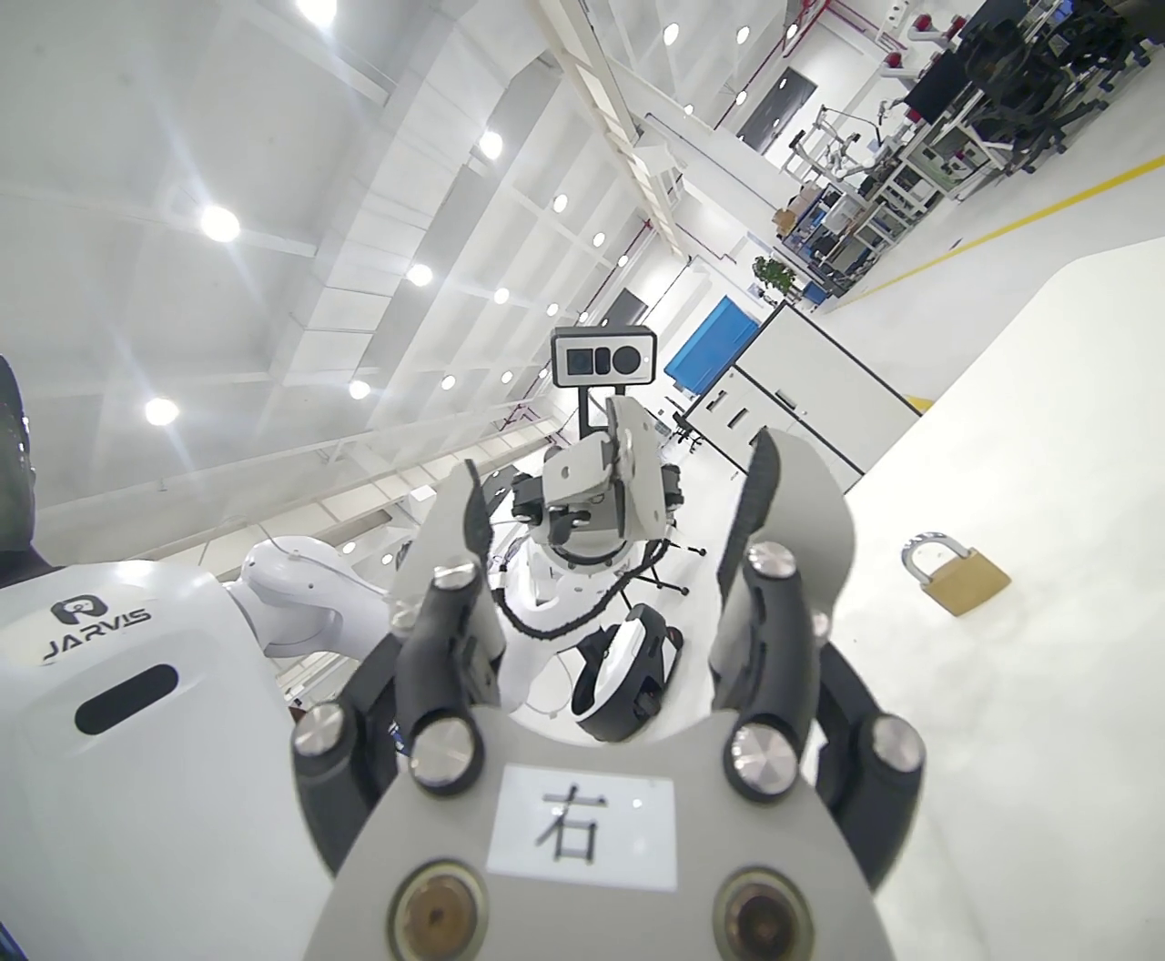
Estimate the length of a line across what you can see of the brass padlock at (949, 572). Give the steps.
Physical span ≈ 4.0 cm
Edges: (931, 596), (968, 549)
Span in the image = √((968 − 931)² + (596 − 549)²) = 60 px
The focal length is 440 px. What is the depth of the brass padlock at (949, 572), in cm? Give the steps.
Depth = focal length × physical span ÷ span in the image = 440 × 4.0 ÷ 60 = 29.3 cm
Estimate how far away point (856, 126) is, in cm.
485.4
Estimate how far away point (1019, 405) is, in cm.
37.7
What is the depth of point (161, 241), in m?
2.338
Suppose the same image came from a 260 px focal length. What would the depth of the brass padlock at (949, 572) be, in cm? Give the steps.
Depth = focal length × physical span ÷ span in the image = 260 × 4.0 ÷ 60 = 17.3 cm
